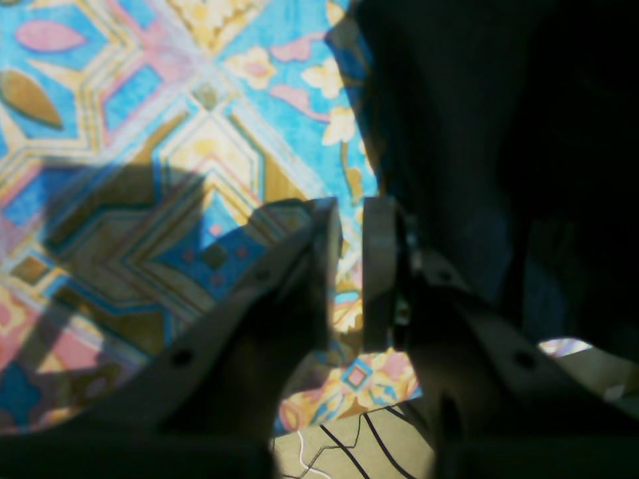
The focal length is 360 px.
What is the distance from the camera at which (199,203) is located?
0.134 meters

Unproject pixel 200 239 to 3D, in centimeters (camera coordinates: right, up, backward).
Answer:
(-4.2, 0.0, -13.7)

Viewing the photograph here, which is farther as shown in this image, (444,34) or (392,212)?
(444,34)

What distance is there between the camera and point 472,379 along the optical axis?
0.065 m

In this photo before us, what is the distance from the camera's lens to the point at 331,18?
131mm

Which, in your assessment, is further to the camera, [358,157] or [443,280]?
[358,157]

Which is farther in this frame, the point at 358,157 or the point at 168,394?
the point at 358,157

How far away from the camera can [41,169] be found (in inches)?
4.65

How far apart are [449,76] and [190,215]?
11.1 centimetres

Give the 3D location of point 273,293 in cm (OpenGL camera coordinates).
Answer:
(-1.0, -1.2, -8.4)

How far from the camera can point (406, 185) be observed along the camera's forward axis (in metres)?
0.149

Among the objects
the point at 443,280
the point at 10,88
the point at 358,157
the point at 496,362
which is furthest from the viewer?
the point at 358,157

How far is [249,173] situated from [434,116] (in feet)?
0.246

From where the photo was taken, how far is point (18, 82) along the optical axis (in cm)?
11.1

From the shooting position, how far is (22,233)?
0.396ft

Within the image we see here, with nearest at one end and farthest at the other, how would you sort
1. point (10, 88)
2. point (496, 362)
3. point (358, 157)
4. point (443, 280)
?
point (496, 362) < point (443, 280) < point (10, 88) < point (358, 157)

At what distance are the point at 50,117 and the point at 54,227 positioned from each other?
33 millimetres

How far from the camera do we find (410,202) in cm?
14.9

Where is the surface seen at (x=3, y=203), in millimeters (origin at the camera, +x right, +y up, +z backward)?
(-92, 11, -118)

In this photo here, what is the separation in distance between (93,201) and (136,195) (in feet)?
0.039

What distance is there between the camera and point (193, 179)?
132 millimetres

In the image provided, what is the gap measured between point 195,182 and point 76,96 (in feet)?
0.131
